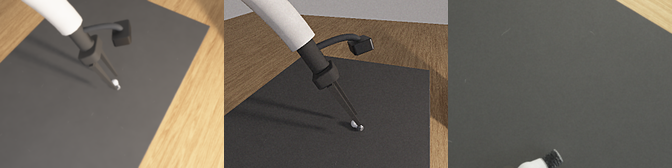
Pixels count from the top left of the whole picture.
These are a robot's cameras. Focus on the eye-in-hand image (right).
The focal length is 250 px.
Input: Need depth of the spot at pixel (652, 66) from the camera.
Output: 228 mm.
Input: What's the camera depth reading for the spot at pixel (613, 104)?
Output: 211 mm.
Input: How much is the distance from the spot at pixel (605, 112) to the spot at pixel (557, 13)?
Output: 95 mm.
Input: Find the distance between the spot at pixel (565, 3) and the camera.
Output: 226 mm.
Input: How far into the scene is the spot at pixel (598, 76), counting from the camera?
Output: 214 mm.
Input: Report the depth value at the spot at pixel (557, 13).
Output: 222 mm.
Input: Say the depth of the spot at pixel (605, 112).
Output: 207 mm.
